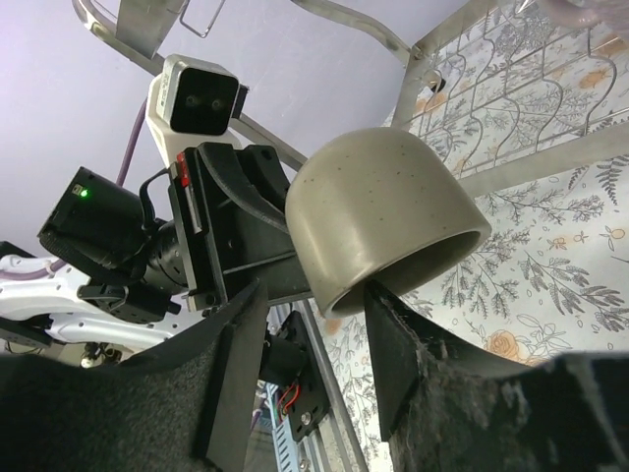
(1) Is the point at [264, 292] in front of the point at [224, 214], as seen from the camera? (yes/no)
Solution: Yes.
(2) For this image, determine the depth of the point at [365, 107]. Tell me briefly.
Solution: Its depth is about 71 centimetres.
(3) 20 centimetres — is the point at [573, 215] closer than that to the camera? (yes/no)
Solution: No.
(4) From the camera, how far is the point at [179, 128]? Tell me briefly.
Solution: 24 centimetres or so.
(5) At what distance from the camera does the point at [276, 147] appear? Tell me briefly.
Solution: It's 39 centimetres away.
(6) Estimate how far from the lens the point at [483, 302] is. Tell me briefly.
Solution: 35 centimetres or so.
